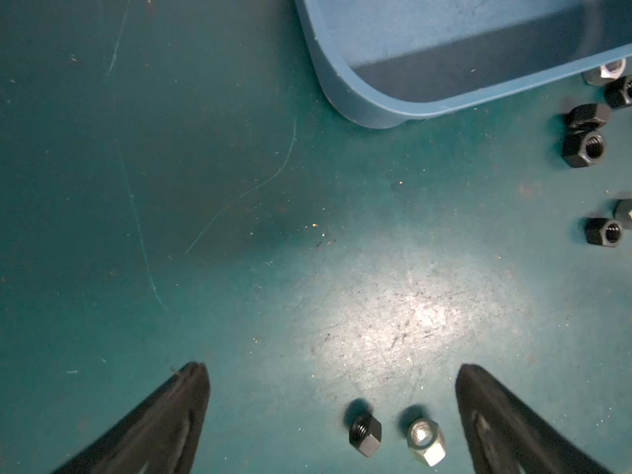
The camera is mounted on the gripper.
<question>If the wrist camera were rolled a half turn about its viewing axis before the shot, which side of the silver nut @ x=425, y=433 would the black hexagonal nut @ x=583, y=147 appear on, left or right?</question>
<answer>Left.</answer>
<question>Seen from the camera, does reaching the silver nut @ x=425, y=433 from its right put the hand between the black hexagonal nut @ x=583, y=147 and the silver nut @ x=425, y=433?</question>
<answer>Yes.</answer>
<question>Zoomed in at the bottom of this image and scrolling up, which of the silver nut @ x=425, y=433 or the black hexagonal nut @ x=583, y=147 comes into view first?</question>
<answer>The silver nut.</answer>
